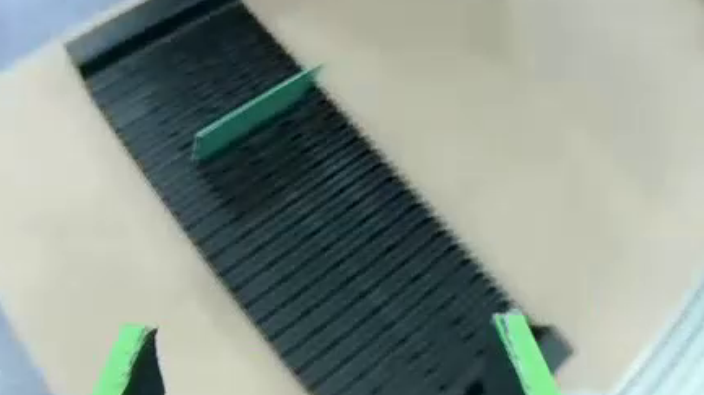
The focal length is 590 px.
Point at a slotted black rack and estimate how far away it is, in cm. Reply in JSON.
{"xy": [371, 301], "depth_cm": 45.3}
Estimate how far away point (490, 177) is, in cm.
54.1
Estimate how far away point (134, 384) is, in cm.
11.6
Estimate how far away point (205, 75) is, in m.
0.53
